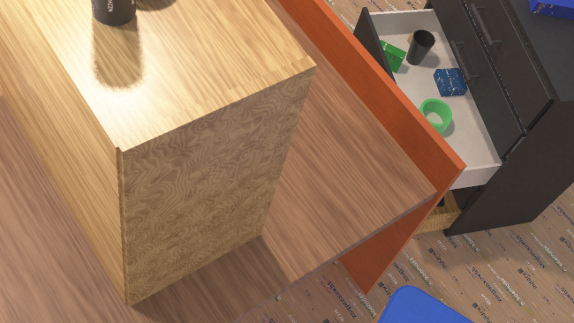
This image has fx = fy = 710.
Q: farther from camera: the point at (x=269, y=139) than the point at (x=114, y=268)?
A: No
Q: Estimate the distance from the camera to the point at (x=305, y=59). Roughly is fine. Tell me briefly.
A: 36 inches or so.
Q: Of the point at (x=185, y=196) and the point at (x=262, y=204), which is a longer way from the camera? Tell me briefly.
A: The point at (x=262, y=204) is further.
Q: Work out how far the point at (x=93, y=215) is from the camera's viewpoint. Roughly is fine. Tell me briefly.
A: Depth: 44 inches.
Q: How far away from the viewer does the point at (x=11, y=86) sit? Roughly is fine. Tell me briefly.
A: The point at (x=11, y=86) sits about 49 inches away.
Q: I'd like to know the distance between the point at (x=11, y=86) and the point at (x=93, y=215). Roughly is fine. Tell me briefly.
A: Approximately 12 inches.
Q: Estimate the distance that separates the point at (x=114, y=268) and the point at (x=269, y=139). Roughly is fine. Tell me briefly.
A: Best guess: 14 inches.
